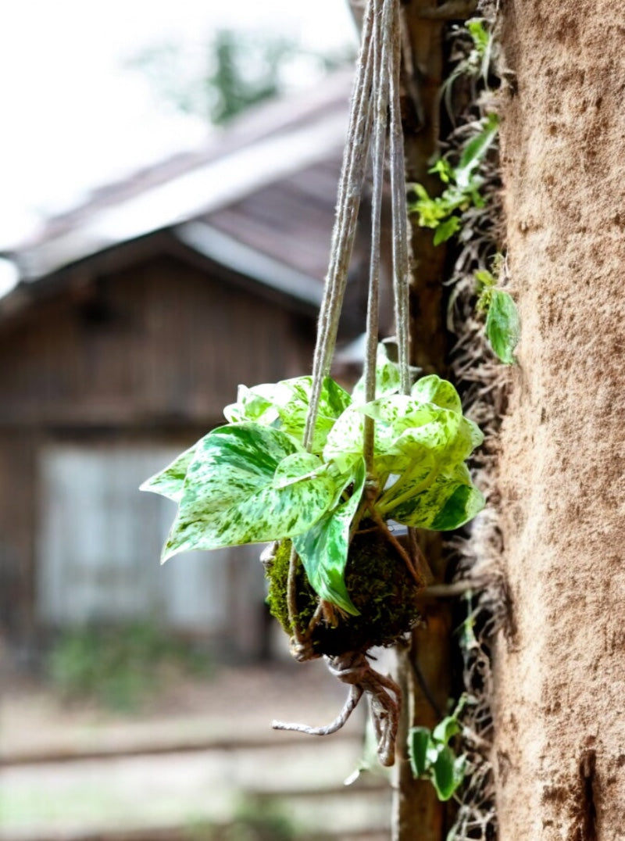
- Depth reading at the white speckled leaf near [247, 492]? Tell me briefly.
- Approximately 37.7 inches.
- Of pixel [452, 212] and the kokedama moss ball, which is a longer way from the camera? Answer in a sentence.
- That would be pixel [452, 212].
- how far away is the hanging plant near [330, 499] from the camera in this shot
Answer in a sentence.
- The depth is 37.5 inches.
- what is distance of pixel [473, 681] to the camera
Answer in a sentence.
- It's about 48.1 inches away.
